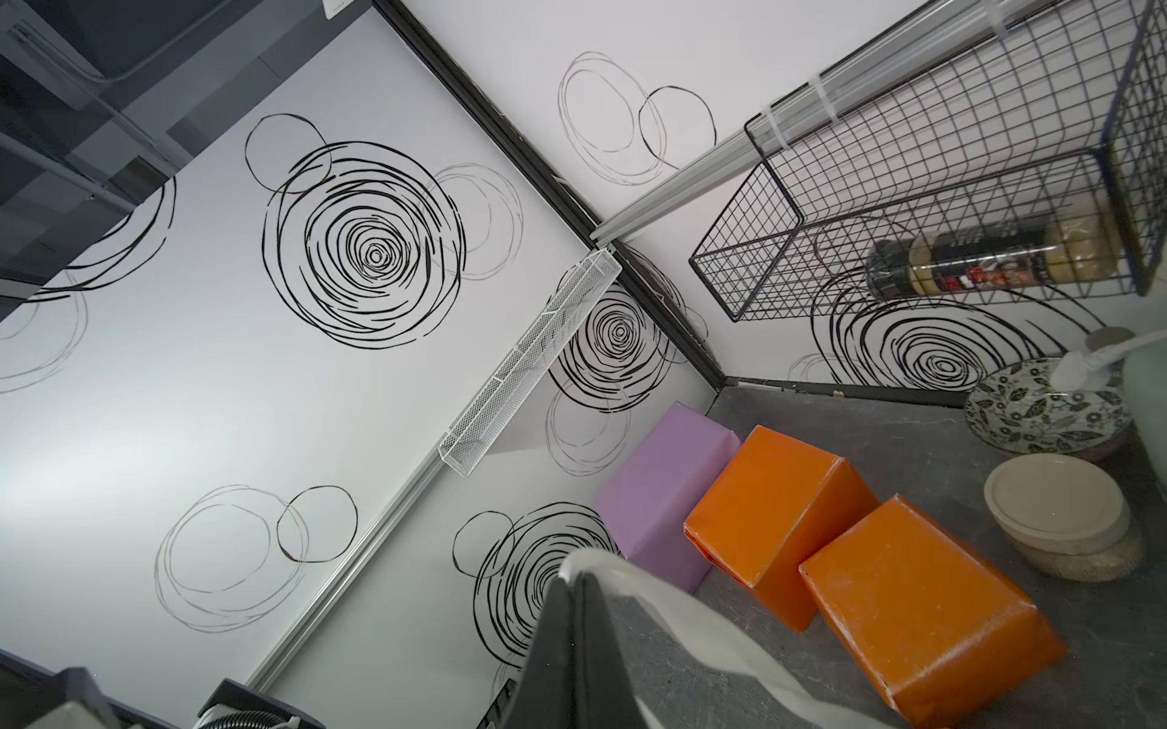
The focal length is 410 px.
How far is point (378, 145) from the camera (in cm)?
69.7
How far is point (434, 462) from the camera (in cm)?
71.9
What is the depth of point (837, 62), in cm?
36.8
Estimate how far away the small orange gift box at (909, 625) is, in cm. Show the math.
Actual size ≈ 13.5 cm
Edges: (858, 663), (991, 567)
Size in the image = √((991 - 858)² + (663 - 567)²) = 164 px
Depth = focal length · actual size / size in the image = 410 · 13.5 / 164 = 33.8 cm
